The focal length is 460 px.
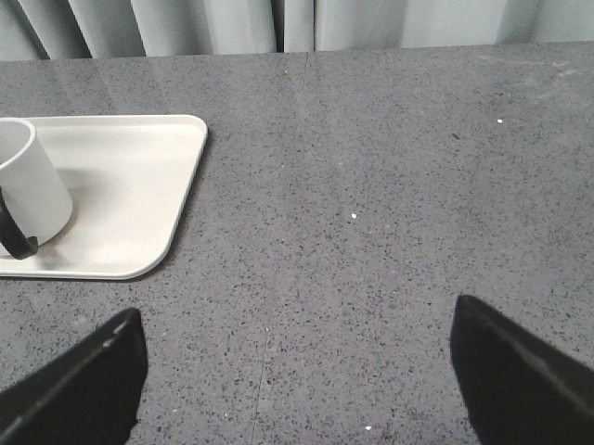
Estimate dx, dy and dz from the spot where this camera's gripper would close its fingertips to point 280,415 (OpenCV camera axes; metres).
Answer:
(-0.012, 0.100, 0.180)

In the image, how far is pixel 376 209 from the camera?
0.413 meters

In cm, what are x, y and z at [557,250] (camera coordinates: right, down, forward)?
(20.9, 3.1, 36.6)

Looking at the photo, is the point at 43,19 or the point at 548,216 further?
the point at 43,19

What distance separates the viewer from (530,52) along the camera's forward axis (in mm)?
574

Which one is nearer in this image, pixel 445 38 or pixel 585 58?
pixel 585 58

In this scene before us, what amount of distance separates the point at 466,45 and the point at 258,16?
0.895 ft

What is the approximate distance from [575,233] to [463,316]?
33.0cm

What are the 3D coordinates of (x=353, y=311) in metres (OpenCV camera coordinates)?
(0.044, 0.075, 0.344)

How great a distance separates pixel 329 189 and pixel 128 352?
0.345 meters

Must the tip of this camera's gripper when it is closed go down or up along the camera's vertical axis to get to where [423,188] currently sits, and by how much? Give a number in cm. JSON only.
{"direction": "up", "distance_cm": 5.3}

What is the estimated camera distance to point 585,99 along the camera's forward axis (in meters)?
0.498

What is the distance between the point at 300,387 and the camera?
30.8cm

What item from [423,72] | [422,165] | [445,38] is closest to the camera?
[422,165]

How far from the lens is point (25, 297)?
1.242 ft

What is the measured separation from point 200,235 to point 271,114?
18.9cm

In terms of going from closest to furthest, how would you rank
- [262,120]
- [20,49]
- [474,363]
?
[474,363] → [262,120] → [20,49]

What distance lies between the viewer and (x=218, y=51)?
65.8 centimetres

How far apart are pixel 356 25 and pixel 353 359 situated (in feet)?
1.483

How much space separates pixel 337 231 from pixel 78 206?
0.253 m

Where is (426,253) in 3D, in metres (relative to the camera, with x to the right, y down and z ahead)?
(0.108, 0.034, 0.375)

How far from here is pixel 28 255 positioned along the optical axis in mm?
371

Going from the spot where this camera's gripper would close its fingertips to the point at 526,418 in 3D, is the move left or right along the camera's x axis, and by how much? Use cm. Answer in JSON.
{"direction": "right", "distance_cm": 3.9}

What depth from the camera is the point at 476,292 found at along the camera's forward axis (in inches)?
13.64

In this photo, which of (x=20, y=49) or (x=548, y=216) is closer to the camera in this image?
(x=548, y=216)

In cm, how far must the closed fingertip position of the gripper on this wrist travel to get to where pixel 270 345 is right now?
22.5

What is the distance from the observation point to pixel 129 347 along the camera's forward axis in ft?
0.340
